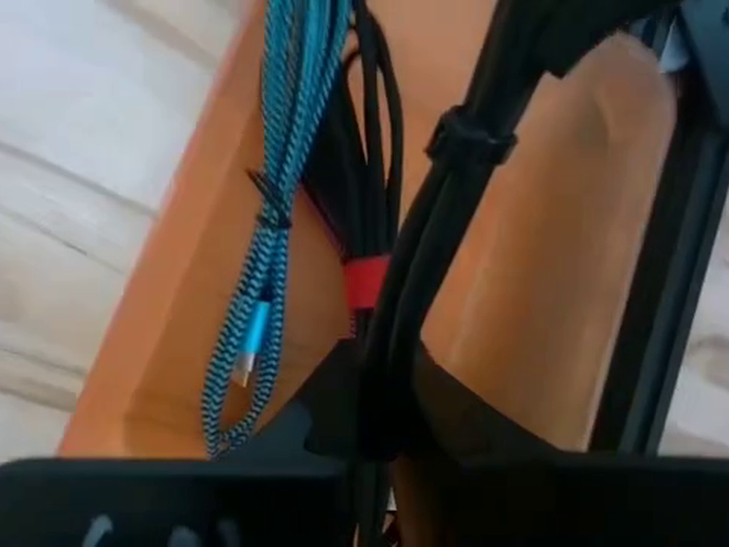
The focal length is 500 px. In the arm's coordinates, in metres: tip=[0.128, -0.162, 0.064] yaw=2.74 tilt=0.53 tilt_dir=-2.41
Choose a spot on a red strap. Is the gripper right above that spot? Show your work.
Red strap: at (365, 271)
Going straight down, the gripper lands at: (301, 348)
Error right in the picture: about 0.014 m
Error up in the picture: about 0.026 m
Picture right, in the arm's axes = (cos(yaw), sin(yaw)) = (cos(2.74), sin(2.74)) = (-0.920, 0.391)
Picture up, in the arm's axes = (-sin(yaw), cos(yaw)) = (-0.391, -0.920)
Move = error right * picture right + error up * picture up = 0.014 * (-0.920, 0.391) + 0.026 * (-0.391, -0.920) = (-0.023, -0.018) m
Goal = tip + move = (0.128, -0.162) + (-0.023, -0.018) = (0.105, -0.180) m
Length of the move = sqrt((-0.023)^2 + (-0.018)^2) = 0.029 m
Lined up (within 0.02 m)? 0.029 >= 0.02, so no
